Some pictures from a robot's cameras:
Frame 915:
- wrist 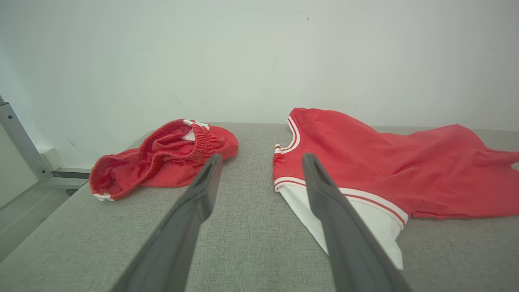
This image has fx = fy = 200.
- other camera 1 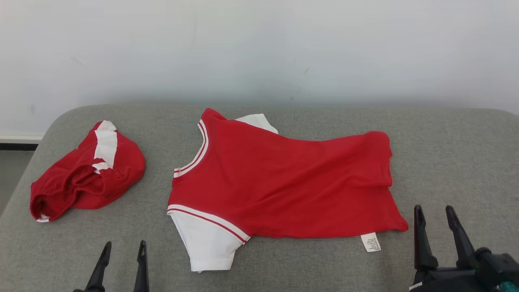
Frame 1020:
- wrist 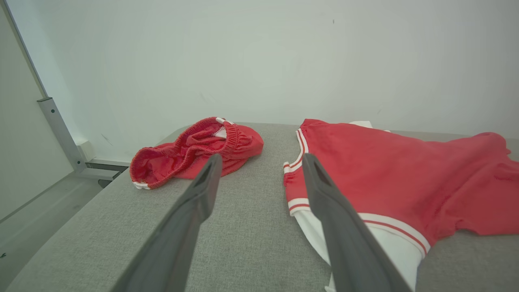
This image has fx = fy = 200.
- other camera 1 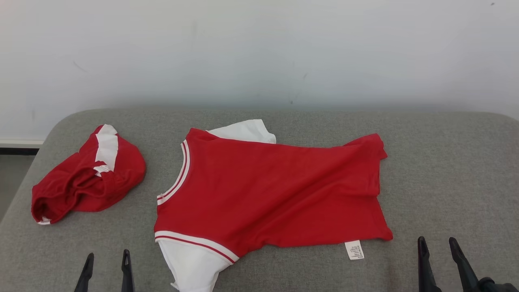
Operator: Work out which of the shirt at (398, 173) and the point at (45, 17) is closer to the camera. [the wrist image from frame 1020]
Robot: The shirt at (398, 173).
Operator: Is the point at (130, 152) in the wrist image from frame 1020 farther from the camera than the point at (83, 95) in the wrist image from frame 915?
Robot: Yes.
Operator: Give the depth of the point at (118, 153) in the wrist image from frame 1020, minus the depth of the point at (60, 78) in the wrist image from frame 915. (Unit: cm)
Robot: 22.5 centimeters.
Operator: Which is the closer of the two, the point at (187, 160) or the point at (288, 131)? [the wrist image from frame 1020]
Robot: The point at (187, 160).
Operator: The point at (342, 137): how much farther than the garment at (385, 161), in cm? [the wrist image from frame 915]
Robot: 5.0 centimeters.
